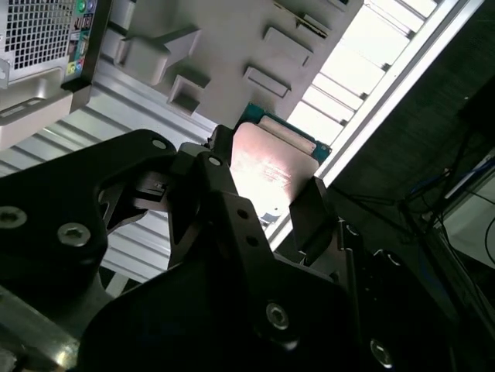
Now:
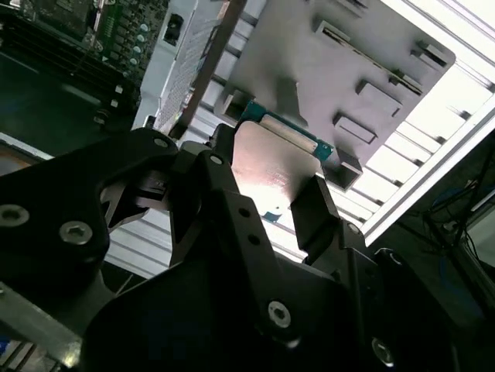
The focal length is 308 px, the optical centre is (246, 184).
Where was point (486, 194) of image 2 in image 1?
[459, 180]
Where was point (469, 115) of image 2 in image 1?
[389, 66]
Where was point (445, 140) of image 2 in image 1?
[367, 95]
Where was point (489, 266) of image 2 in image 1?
[466, 257]
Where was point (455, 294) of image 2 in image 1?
[436, 288]
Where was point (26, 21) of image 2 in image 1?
out of view
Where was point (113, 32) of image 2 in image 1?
out of view
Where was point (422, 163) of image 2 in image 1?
[347, 122]
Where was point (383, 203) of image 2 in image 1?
hidden
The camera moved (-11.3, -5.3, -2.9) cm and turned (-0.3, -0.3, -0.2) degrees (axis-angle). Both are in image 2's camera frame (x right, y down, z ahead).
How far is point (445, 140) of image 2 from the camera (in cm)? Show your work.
Same point in image 1: (367, 95)
Lens distortion: small
Corrected for the turn = (367, 95) rotated by (0.3, 0.3, 0.2) degrees = (369, 93)
Shift in x = 369 - 445 = -76 px
Pixels from centre = 369 - 246 = 123 px
Depth = (focal length * move right - pixels from centre * move ahead) / shift = (308 * (-11.3) - 123 * (-2.9)) / (-76) = (-3480.4 - (-356.7)) / (-76) = -3123.7 / (-76) = 41.1 cm
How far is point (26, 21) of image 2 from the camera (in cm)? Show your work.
Same point in image 1: out of view, so can't triangulate
Depth by eye ≈ 35.3 cm
